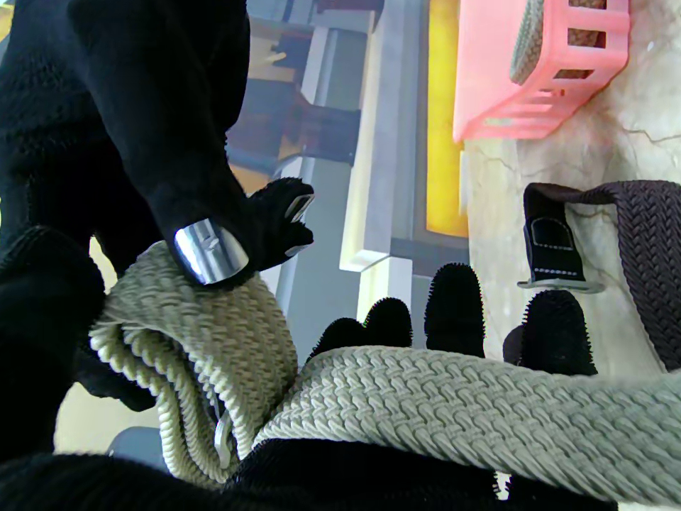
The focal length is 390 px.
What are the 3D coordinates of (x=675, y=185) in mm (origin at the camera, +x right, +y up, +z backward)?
(155, 32, -173)

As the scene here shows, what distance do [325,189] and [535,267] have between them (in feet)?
1.199

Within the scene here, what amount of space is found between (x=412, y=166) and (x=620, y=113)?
0.383m

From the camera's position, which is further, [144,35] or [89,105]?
[89,105]

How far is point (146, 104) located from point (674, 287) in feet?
0.674

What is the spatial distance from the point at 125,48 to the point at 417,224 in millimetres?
493

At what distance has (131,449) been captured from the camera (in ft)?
1.299

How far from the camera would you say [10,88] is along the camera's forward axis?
12.0 cm

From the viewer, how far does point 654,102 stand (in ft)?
0.660

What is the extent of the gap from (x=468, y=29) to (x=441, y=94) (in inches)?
14.06

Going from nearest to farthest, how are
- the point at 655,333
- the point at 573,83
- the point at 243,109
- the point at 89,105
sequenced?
the point at 89,105 → the point at 655,333 → the point at 573,83 → the point at 243,109

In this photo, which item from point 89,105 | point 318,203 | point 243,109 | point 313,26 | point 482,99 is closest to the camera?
point 89,105

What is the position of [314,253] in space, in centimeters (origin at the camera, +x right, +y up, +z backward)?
(-3.4, 0.2, -52.1)

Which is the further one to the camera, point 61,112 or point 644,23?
point 644,23

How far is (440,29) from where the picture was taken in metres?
0.759

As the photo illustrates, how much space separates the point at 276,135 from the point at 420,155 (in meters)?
0.226

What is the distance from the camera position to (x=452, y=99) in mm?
677

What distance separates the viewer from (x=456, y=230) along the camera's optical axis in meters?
0.566

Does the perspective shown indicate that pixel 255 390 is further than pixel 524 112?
No

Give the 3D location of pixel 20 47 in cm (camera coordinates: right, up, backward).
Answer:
(-9.3, 6.0, -11.7)

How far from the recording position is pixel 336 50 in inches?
27.98

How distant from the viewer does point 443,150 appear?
0.626 m

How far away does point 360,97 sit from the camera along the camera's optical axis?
65.9 cm
